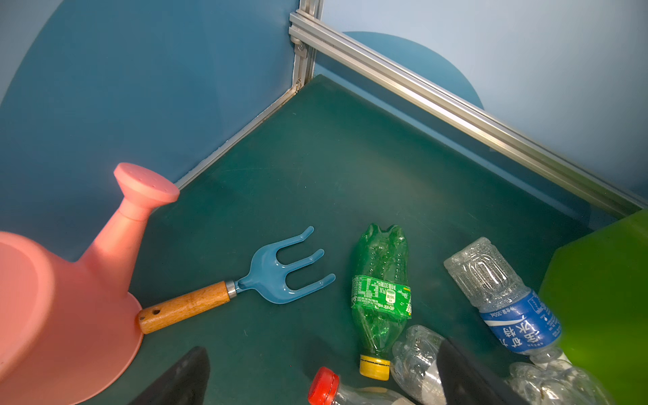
Q: If you traced a finger across the picture starting from its left side, would it hit the green bottle at (381, 296) after the pink watering can at (71, 333)?
(A) yes
(B) no
A: (A)
Q: Looking from the camera, on which side of the green bottle at (381, 296) would you find the pink watering can at (71, 333), left or right?
(A) left
(B) right
A: (A)
